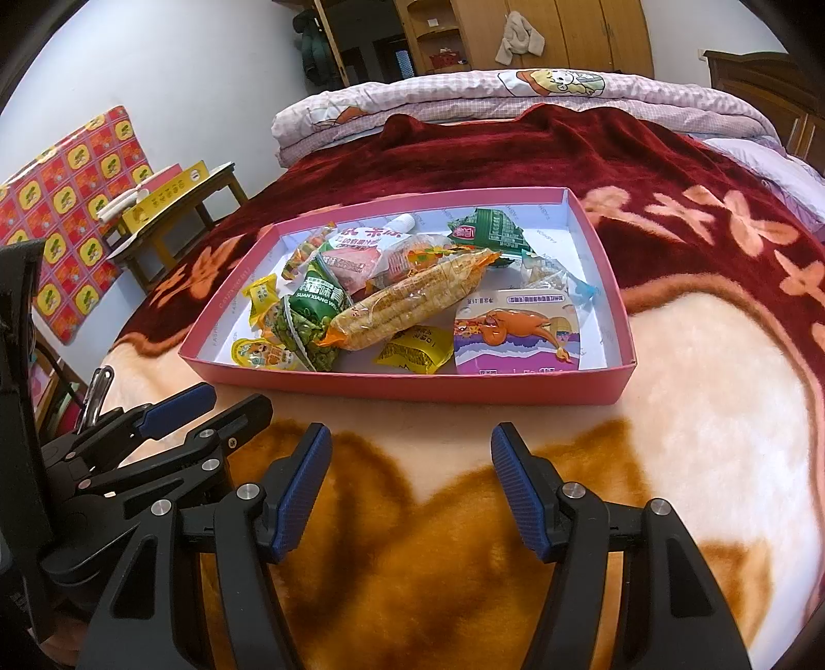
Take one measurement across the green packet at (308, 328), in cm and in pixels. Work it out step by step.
Real span ~ 4.6 cm
Edge pixels: (290, 351), (342, 289)
Span in pixels = sqrt((342 - 290)**2 + (351 - 289)**2) = 81 px
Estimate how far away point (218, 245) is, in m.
0.39
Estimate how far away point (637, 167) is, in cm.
31.4
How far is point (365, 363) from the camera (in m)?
0.18
